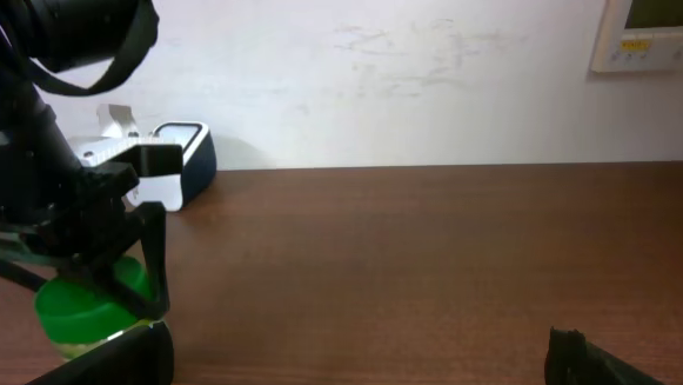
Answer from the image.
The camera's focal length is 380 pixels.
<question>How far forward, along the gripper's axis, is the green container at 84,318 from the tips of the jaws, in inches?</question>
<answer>4.3</answer>
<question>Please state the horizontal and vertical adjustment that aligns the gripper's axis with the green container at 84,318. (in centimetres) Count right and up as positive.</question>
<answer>[-16.2, -8.5]</answer>
